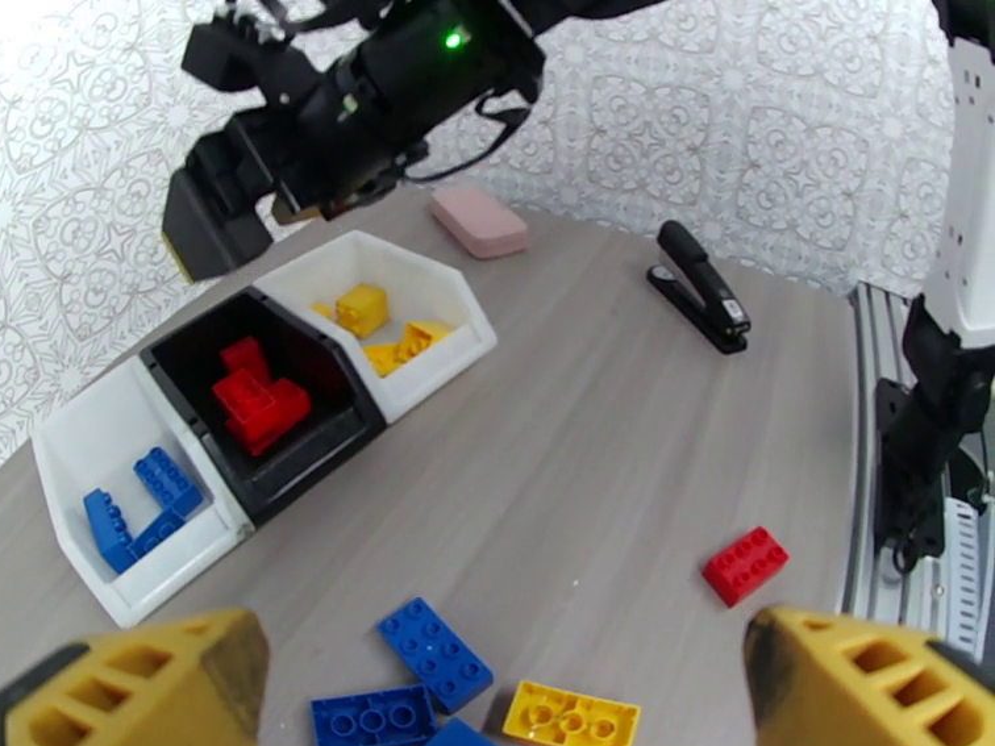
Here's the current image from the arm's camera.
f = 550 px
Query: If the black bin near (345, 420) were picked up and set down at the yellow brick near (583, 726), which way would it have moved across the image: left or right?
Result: Right.
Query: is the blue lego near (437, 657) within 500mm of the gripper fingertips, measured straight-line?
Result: Yes.
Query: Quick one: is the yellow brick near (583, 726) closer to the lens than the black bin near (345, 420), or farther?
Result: Closer.
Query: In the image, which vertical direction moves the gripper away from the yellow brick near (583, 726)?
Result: Up.
